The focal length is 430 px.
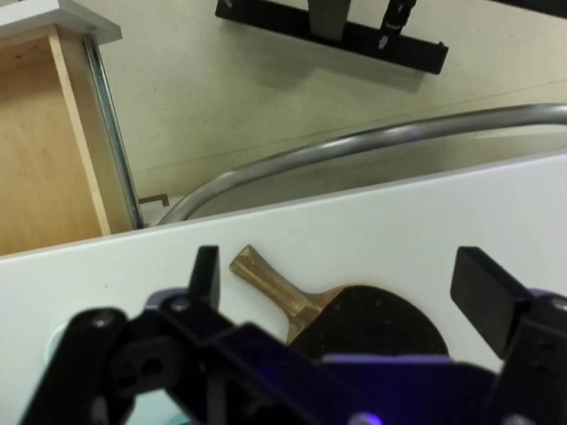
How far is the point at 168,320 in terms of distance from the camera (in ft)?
0.35

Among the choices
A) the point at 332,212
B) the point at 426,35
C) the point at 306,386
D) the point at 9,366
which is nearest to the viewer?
the point at 306,386

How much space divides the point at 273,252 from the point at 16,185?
1.438 ft

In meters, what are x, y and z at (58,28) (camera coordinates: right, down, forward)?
(-0.281, -0.231, 0.525)

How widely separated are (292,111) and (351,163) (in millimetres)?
236

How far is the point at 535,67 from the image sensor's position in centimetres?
126.2

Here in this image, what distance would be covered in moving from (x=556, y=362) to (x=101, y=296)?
0.47m

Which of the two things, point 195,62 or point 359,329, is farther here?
point 195,62

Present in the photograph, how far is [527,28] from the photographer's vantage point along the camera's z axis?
48.90 inches

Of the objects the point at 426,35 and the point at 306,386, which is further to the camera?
the point at 426,35

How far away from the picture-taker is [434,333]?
1.463ft

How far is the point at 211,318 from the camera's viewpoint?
10.7 centimetres

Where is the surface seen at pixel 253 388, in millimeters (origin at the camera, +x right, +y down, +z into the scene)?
(-6, 34, 83)

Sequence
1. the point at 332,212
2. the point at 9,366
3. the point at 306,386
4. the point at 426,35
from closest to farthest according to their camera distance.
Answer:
the point at 306,386 < the point at 332,212 < the point at 9,366 < the point at 426,35

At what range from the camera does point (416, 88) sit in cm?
128.6

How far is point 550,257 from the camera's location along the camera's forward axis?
433mm

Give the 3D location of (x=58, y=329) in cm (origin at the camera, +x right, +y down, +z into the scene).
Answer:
(-25.9, 13.4, 48.2)

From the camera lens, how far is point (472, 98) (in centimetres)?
128.4

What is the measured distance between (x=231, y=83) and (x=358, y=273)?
39.35 inches

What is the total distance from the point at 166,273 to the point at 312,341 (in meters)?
0.17

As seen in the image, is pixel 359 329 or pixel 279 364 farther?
pixel 359 329

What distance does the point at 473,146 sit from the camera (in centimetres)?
124.5

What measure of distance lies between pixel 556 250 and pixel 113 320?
44.5 cm
